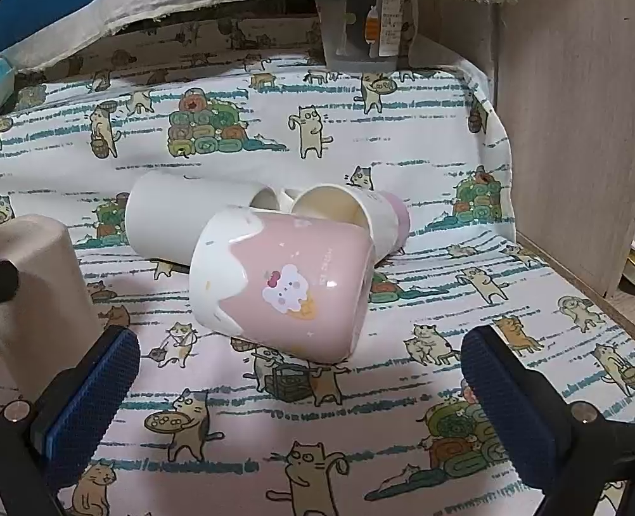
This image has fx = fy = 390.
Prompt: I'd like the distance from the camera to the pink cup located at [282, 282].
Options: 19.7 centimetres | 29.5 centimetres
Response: 19.7 centimetres

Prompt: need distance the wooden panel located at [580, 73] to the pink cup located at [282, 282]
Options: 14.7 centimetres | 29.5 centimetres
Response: 29.5 centimetres

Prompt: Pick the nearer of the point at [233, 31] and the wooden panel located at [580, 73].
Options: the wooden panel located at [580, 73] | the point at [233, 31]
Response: the wooden panel located at [580, 73]

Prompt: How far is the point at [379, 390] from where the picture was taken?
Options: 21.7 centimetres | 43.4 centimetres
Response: 21.7 centimetres

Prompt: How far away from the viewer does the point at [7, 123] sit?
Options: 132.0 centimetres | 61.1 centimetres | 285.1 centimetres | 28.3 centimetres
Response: 28.3 centimetres

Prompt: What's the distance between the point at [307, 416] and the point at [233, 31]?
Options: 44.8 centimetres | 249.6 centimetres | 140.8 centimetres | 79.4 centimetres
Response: 44.8 centimetres

